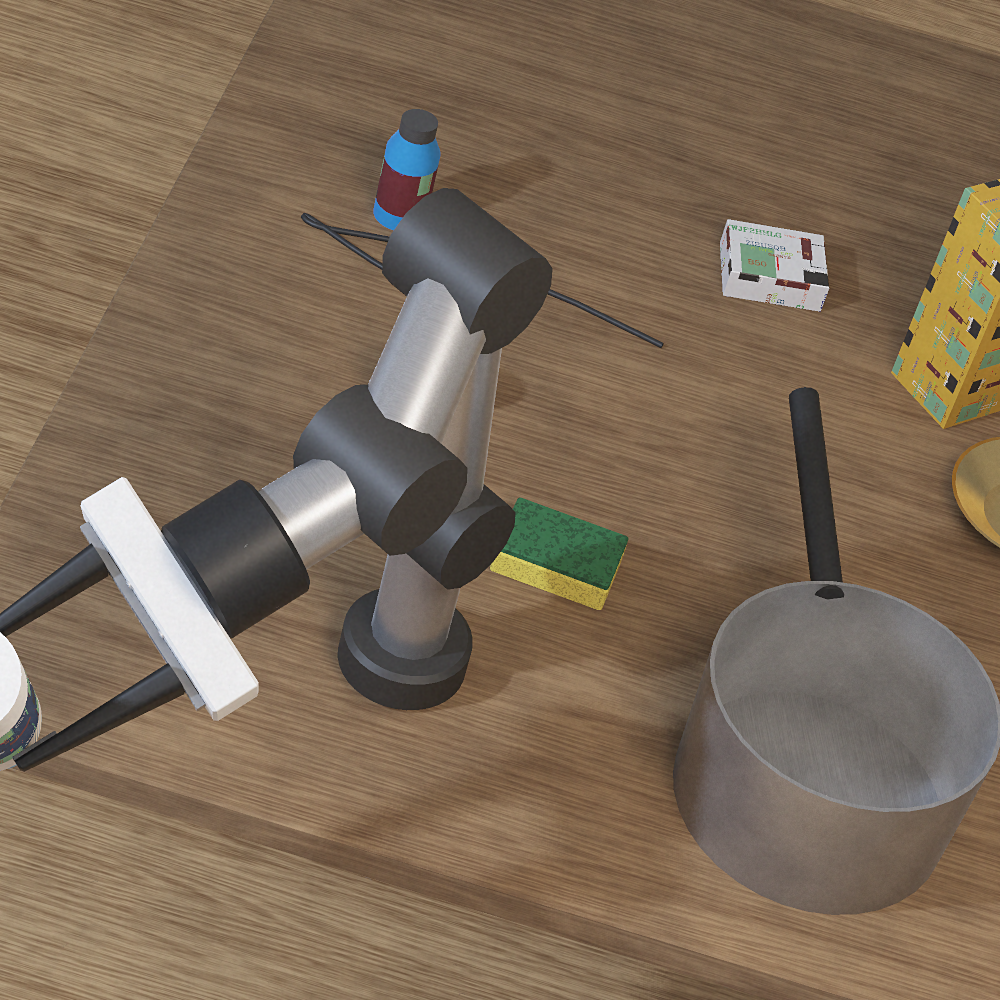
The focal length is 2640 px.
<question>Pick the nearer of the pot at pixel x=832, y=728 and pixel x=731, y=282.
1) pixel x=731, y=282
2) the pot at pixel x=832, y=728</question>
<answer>2</answer>
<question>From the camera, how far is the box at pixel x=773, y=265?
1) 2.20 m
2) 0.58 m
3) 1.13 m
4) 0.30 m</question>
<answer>1</answer>
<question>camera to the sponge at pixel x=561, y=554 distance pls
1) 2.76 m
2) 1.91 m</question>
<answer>2</answer>
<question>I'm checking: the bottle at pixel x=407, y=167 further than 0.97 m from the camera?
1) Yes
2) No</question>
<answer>1</answer>
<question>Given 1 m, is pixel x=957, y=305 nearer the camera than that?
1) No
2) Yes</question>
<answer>1</answer>
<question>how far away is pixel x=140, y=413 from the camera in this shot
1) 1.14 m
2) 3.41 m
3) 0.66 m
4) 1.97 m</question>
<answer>4</answer>
